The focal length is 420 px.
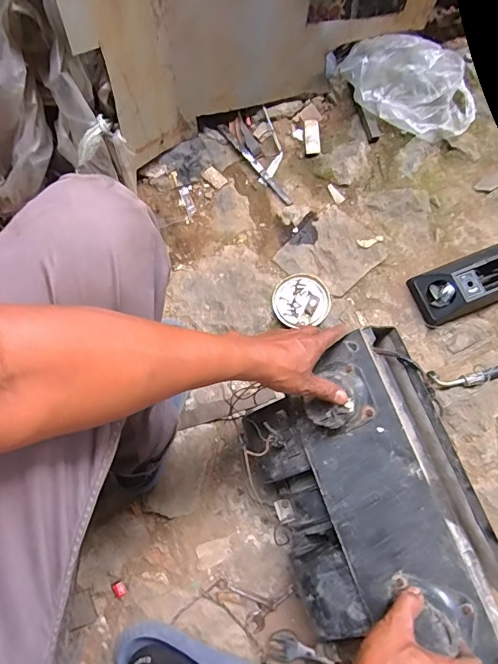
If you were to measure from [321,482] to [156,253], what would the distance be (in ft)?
1.212

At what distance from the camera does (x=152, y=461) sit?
60.5 cm

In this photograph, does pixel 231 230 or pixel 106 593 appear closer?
pixel 106 593

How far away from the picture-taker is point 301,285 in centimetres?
78.2

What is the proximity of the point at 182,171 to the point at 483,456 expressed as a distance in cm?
77.9

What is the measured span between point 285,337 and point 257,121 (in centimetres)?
60.3

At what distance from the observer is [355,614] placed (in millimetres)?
530

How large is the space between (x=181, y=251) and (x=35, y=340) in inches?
22.41

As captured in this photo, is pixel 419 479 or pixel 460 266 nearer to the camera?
pixel 419 479

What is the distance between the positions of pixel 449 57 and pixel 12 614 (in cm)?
101.1

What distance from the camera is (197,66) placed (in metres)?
0.739

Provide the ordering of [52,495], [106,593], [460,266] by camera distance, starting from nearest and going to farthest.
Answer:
[52,495], [106,593], [460,266]

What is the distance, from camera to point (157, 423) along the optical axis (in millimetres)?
562

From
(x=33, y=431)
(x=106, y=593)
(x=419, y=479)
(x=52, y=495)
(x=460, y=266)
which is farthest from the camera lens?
(x=460, y=266)

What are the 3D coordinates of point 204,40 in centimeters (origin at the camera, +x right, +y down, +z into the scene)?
(-7.6, -49.6, 71.3)

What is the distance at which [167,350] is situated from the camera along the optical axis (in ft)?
1.092

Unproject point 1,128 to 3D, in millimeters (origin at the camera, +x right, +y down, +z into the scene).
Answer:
(-377, -310, 639)

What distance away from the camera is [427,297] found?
0.784 m

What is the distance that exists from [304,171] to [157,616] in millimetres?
838

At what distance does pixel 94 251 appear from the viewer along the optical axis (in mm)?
312

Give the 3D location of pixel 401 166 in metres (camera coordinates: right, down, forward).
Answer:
(0.309, -0.336, 0.848)

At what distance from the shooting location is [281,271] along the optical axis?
2.622 ft
